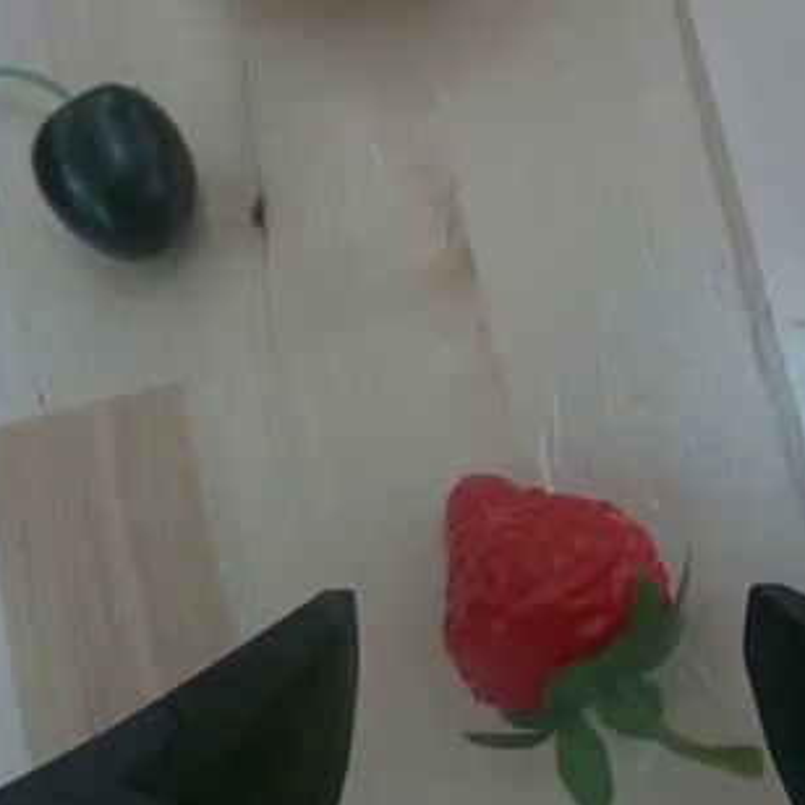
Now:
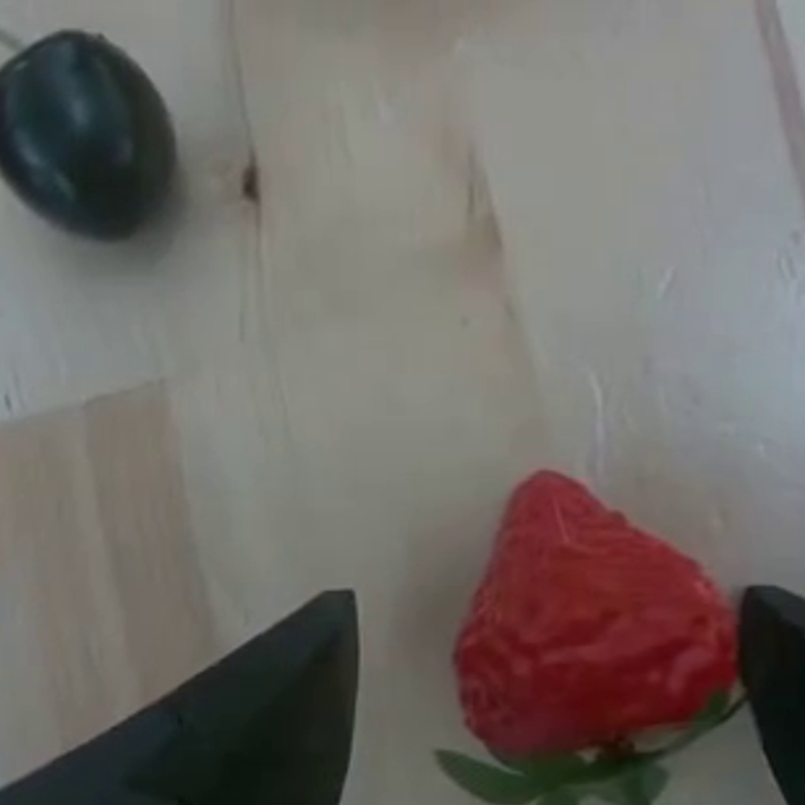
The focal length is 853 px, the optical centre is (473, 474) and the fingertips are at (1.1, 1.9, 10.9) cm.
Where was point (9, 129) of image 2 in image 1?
[57, 166]
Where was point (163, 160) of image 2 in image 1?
[186, 192]
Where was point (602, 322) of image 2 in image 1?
[559, 337]
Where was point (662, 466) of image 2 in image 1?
[609, 458]
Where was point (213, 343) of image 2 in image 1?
[224, 349]
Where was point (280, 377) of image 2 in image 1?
[284, 379]
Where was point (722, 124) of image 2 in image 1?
[660, 171]
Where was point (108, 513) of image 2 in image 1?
[130, 498]
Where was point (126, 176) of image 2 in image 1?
[156, 206]
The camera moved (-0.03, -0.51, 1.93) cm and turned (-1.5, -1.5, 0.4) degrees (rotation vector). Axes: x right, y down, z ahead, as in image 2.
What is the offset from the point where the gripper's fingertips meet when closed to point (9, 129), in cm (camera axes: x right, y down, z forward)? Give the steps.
Match in image 1: (57, 166)
Lens distortion: small
Corrected for the turn = (57, 166) rotated by (1.5, 1.5, -0.4) degrees = (78, 147)
Disparity in x = 78 - 9 = 69 px
Pixels from centre = 78 - 473 = -395 px
Depth = (focal length × move right - pixels from centre × move ahead) / disparity = (853 × (-0.03) - (-395) × 1.93) / 69 = (-25.59 - (-762.35)) / 69 = 736.76 / 69 = 10.7 cm
Right of the camera = (x - centre x) × depth / focal length = (9 - 473) × 10.7 / 853 = -5.8 cm
Down from the camera = (y - centre y) × depth / focal length = (129 - 474) × 10.7 / 853 = -4.3 cm
From the fingertips = (right, down, depth) - fingertips = (-5.8, -4.3, 10.7) - (1.1, 1.9, 10.9) = (-6.9, -6.2, -0.2) cm
Between the fingers? no
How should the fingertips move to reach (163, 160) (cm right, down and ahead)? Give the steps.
Match in image 1: (186, 192)
Lens distortion: small
Corrected for the turn = (186, 192) rotated by (1.5, 1.5, -0.4) degrees = (206, 171)
Disparity in x = 206 - 163 = 43 px
Pixels from centre = 206 - 473 = -267 px
Depth = (focal length × move right - pixels from centre × move ahead) / disparity = (853 × (-0.03) - (-267) × 1.93) / 43 = (-25.59 - (-515.31)) / 43 = 489.72 / 43 = 11.4 cm
Right of the camera = (x - centre x) × depth / focal length = (163 - 473) × 11.4 / 853 = -4.1 cm
Down from the camera = (y - centre y) × depth / focal length = (160 - 474) × 11.4 / 853 = -4.2 cm
From the fingertips = (right, down, depth) - fingertips = (-4.1, -4.2, 11.4) - (1.1, 1.9, 10.9) = (-5.2, -6.1, 0.5) cm
Between the fingers? no
